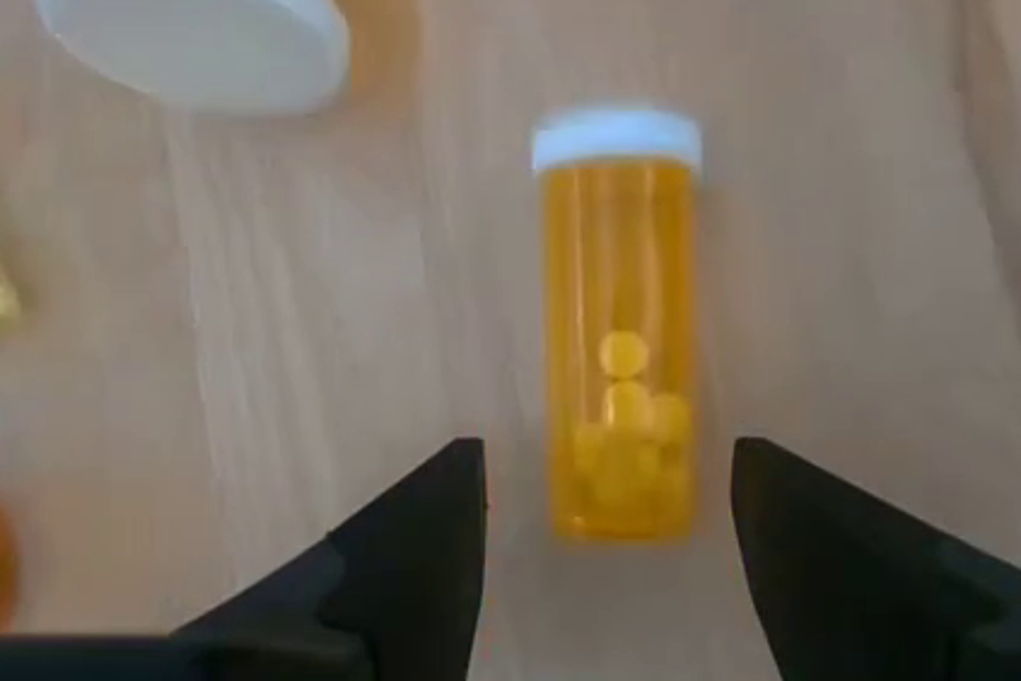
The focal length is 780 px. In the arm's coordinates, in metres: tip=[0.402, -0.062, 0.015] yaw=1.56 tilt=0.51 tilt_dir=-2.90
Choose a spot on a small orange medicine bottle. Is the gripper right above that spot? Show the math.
Small orange medicine bottle: pixel (619, 334)
Going straight down, the gripper lands at: (615, 476)
Offset right in the picture ~ 0.001 m
Offset up in the picture ~ 0.020 m
Picture right, in the arm's axes = (cos(yaw), sin(yaw)) = (cos(1.56), sin(1.56)) = (0.011, 1.000)
Picture up, in the arm's axes = (-sin(yaw), cos(yaw)) = (-1.000, 0.011)
Move = offset right * picture right + offset up * picture up = 0.001 * (0.011, 1.000) + 0.020 * (-1.000, 0.011) = (-0.020, 0.001) m
Goal = tip + move = (0.402, -0.062) + (-0.020, 0.001) = (0.382, -0.061) m
Distance to move = sqrt((-0.020)**2 + 0.001**2) = 0.02002 m
Lined up (within 0.02 m)? 0.02002 >= 0.02, so no
